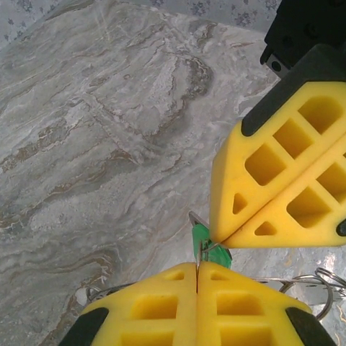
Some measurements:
Which is closer to the camera if you compare the spot at pixel x=334, y=57 and the spot at pixel x=50, y=138? spot at pixel x=334, y=57
Tell me the distance between the camera and the spot at pixel x=312, y=69. Measure in inches. 3.3
Quick one: the spot at pixel x=9, y=227 or the spot at pixel x=220, y=310, which is farther out from the camera? spot at pixel x=9, y=227
Next: the spot at pixel x=267, y=96 or the spot at pixel x=82, y=291, which is closer to the camera? spot at pixel x=267, y=96
